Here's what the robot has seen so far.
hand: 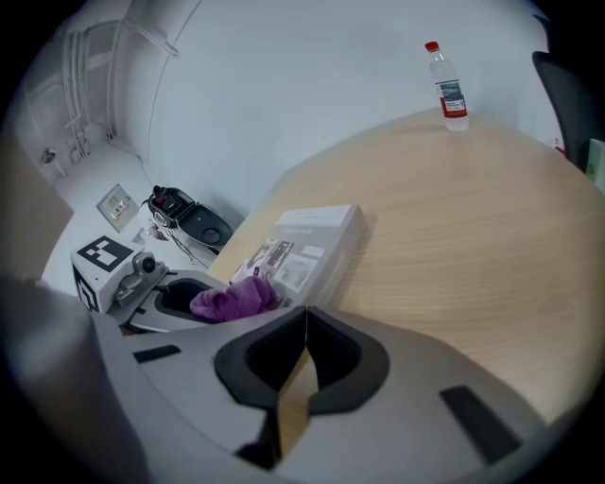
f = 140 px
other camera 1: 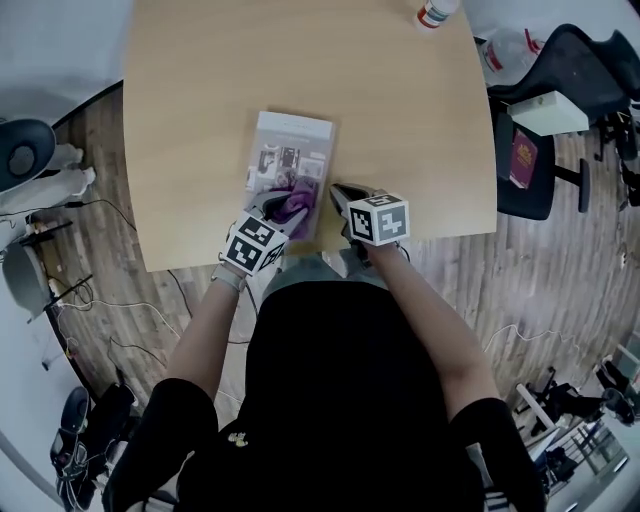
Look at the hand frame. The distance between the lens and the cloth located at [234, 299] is 115 mm.
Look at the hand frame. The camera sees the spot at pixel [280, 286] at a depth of 155 mm.
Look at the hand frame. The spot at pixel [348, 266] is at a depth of 165 mm.
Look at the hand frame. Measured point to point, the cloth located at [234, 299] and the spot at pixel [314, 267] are 83 mm apart.
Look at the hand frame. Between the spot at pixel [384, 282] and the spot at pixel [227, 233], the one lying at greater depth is the spot at pixel [227, 233].
